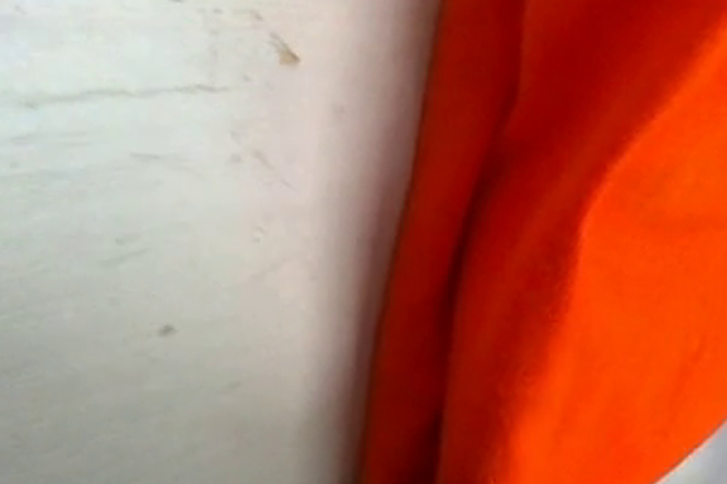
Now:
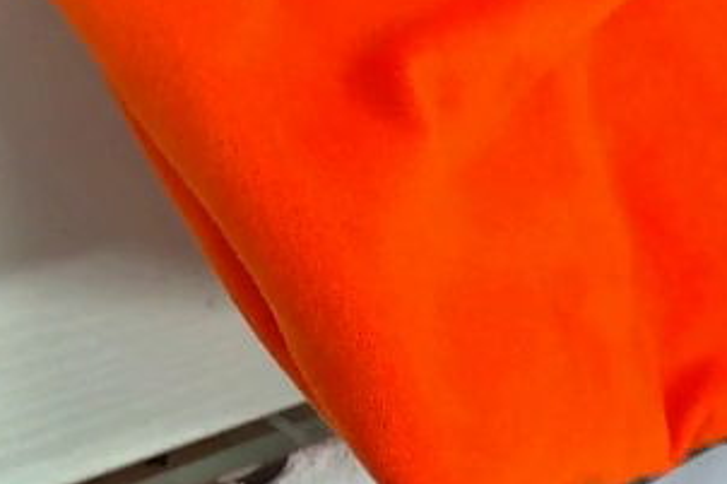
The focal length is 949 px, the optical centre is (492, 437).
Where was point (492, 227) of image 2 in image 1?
out of view
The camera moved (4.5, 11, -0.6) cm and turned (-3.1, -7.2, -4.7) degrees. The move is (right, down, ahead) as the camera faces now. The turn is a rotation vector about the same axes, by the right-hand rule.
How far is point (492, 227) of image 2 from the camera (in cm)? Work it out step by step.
Same point in image 1: out of view, so can't triangulate
Depth by eye ~ 17.4 cm
